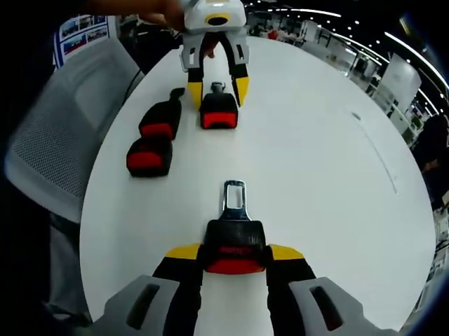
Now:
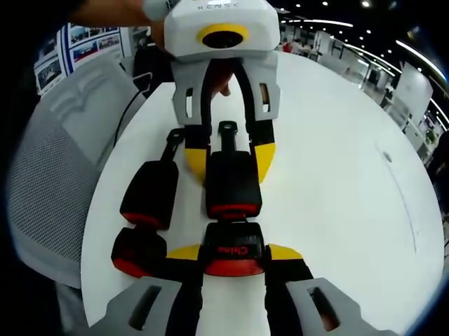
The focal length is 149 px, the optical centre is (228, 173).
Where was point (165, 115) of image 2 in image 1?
[166, 81]
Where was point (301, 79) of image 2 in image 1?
[280, 59]
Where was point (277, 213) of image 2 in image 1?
[256, 131]
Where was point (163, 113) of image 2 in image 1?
[164, 79]
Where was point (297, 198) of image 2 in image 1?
[271, 125]
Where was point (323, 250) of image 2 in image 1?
[297, 159]
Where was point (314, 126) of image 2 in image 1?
[287, 88]
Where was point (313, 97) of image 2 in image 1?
[290, 72]
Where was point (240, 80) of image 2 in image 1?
[227, 47]
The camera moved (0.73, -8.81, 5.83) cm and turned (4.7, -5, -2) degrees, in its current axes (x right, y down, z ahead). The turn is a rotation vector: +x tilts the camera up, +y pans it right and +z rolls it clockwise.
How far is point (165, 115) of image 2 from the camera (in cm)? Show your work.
In image 1: (166, 81)
Lens distortion: too large to triangulate
Estimated depth ≈ 26.5 cm
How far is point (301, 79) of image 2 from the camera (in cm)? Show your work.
In image 1: (280, 59)
Lens distortion: too large to triangulate
Estimated depth ≈ 45.5 cm
